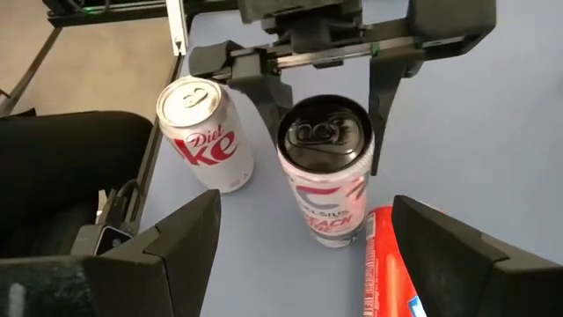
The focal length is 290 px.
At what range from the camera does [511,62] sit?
1.235 ft

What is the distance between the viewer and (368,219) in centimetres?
25.4

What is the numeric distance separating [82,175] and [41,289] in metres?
0.674

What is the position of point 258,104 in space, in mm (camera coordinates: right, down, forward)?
(-18, -39, 201)

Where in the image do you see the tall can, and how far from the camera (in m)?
[325,167], 0.163 m

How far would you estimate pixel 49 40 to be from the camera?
1.880m

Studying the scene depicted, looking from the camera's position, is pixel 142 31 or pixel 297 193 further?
pixel 142 31

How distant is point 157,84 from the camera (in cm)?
160.3

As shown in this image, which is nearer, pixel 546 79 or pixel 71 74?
pixel 546 79

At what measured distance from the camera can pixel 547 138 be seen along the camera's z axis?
316 millimetres

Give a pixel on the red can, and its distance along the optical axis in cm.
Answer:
(392, 263), 21.8 cm

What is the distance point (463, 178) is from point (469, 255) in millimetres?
280

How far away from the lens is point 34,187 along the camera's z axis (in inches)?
21.03

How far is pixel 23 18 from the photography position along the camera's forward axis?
2074mm

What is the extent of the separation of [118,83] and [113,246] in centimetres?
168.2

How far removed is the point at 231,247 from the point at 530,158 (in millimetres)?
339

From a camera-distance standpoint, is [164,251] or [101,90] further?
[101,90]

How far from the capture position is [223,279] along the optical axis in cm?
28.6

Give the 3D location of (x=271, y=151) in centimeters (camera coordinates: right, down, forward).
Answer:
(-1.6, -1.0, 35.2)
